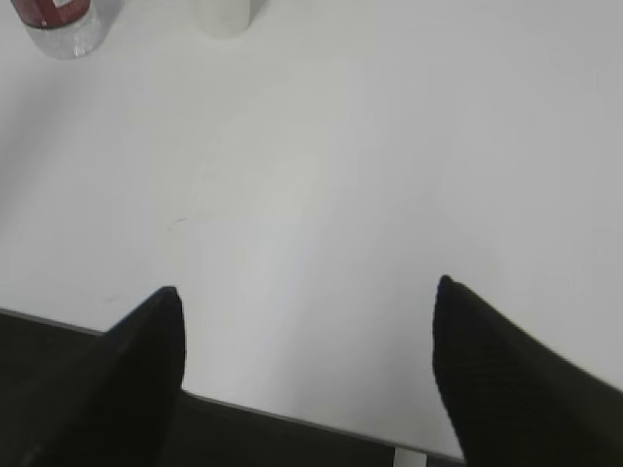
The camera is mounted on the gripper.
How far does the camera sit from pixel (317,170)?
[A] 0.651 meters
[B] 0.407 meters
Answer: B
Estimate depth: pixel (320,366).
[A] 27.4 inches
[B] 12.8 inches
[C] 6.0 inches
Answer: B
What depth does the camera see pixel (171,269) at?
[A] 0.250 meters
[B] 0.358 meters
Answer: B
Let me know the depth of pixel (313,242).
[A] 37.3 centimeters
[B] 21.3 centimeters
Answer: A
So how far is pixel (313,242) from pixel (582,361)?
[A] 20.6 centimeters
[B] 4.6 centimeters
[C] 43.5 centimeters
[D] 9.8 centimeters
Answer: A
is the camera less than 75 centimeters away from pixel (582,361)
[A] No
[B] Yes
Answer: B
